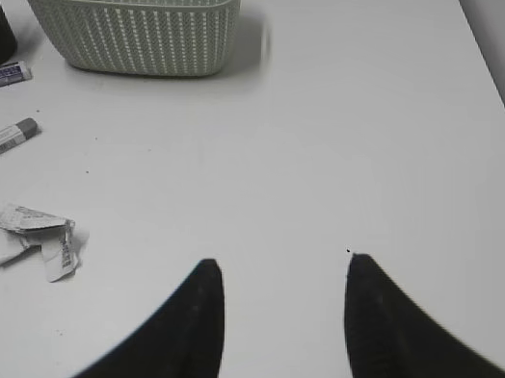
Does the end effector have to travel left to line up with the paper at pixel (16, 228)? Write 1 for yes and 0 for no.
1

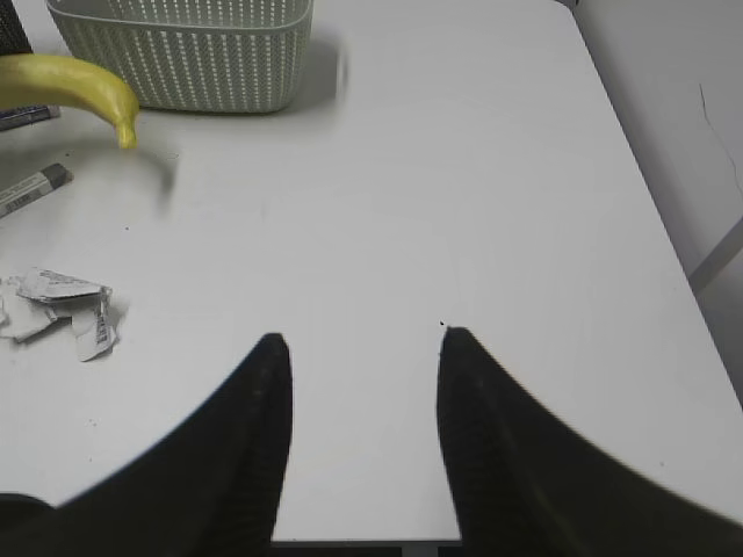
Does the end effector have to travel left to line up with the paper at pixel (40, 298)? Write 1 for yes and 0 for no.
1

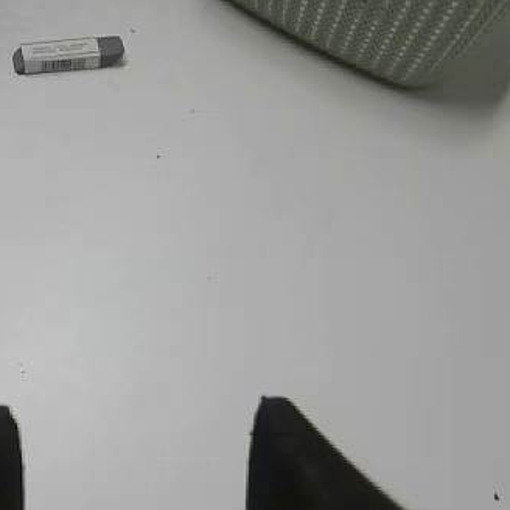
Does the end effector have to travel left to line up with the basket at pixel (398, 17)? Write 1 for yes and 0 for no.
0

